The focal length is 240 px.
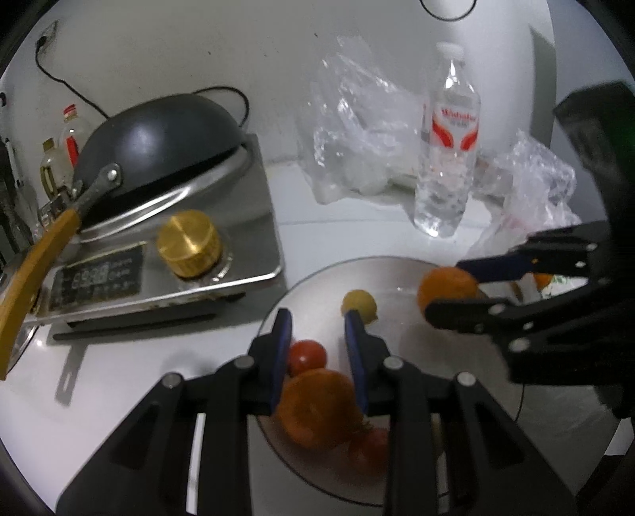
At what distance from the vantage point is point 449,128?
0.616 ft

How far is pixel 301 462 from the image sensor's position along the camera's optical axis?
86mm

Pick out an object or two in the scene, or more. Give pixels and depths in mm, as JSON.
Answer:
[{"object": "upturned black wok", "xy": [158, 134], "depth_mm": 207}, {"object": "induction cooker", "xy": [166, 254], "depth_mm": 119}]

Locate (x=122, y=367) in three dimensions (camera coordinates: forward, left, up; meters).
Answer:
(0.146, 0.170, -0.098)

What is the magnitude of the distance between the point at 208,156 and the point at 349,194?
206 mm

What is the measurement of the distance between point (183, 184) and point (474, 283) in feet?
0.83

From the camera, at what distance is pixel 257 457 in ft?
0.35

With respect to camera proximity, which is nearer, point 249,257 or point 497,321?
point 497,321

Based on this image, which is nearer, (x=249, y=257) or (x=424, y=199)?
(x=249, y=257)

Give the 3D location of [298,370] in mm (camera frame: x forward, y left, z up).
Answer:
(127, 10, -64)

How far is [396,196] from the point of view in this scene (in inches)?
13.78

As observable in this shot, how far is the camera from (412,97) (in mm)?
220

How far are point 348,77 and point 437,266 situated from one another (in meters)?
0.24

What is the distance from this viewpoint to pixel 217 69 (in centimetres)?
36.1

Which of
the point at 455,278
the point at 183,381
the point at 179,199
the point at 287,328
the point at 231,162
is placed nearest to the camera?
the point at 183,381

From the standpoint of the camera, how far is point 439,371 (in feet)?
0.45

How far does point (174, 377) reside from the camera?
0.07m

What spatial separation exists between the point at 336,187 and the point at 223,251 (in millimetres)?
231
